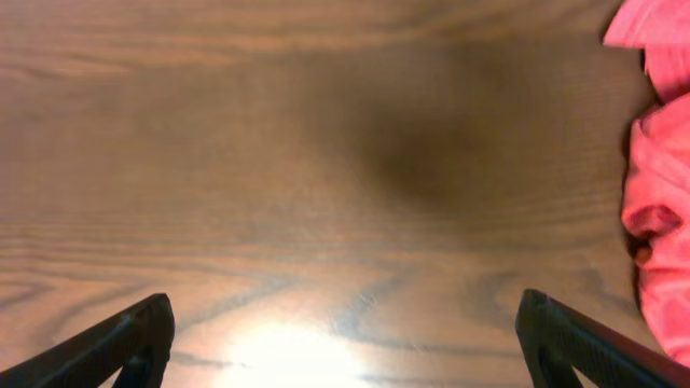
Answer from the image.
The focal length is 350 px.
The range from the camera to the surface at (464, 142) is 26.2 cm.
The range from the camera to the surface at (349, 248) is 25.8 cm.
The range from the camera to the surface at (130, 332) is 7.7 cm.
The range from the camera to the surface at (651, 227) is 23.2 cm.
